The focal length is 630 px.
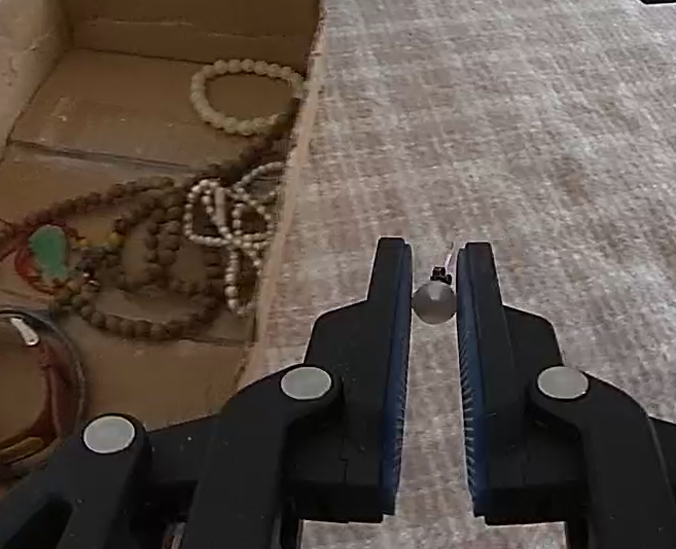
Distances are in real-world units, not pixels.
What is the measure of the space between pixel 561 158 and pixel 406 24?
0.444 feet

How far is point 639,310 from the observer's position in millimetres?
250

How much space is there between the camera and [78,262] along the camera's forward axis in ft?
0.85

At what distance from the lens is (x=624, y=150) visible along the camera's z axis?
299mm

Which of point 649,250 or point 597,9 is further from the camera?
point 597,9

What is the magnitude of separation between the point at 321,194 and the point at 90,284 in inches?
4.43

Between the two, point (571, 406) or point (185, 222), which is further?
point (185, 222)

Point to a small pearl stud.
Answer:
[431, 302]

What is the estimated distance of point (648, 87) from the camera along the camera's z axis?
0.33 m

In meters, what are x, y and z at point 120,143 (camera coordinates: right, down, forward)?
(-0.108, -0.059, 0.297)

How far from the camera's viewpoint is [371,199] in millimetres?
290

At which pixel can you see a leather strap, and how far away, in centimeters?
[14,391], 22.8 centimeters

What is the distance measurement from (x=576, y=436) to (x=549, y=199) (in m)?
0.23

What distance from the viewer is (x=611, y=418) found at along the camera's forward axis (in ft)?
0.23

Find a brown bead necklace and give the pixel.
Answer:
[138, 242]

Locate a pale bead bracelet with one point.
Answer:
(246, 93)

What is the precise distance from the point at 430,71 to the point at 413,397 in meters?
0.19

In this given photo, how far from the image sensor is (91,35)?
33.1 cm

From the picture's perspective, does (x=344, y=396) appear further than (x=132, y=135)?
No

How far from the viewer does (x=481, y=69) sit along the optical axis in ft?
1.10

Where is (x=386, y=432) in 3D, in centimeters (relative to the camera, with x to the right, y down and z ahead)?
(0.5, 2.0, 7.7)
